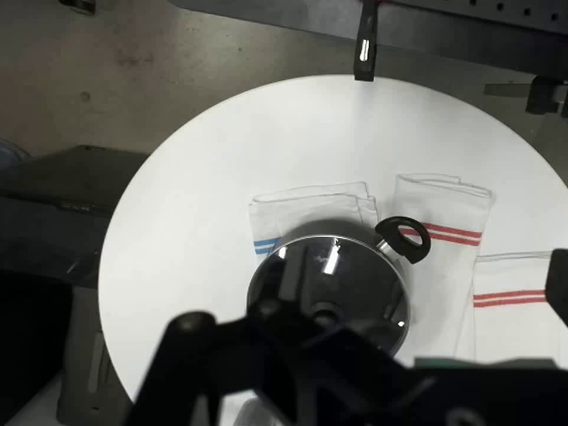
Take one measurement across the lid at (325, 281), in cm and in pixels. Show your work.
Physical size ≈ 24.1 cm
Opposite edges: (263, 262), (409, 307)
Apparent size = √((409 − 263)² + (307 − 262)²) = 153 px
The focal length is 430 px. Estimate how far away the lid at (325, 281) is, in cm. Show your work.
Distance = focal length × physical size / apparent size = 430 × 24.1 / 153 = 67.7 cm
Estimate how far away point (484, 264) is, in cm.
73.3
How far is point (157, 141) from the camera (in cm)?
159.2
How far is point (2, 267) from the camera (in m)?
1.160
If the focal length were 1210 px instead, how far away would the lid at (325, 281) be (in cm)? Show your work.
Distance = focal length × physical size / apparent size = 1210 × 24.1 / 153 = 190.6 cm
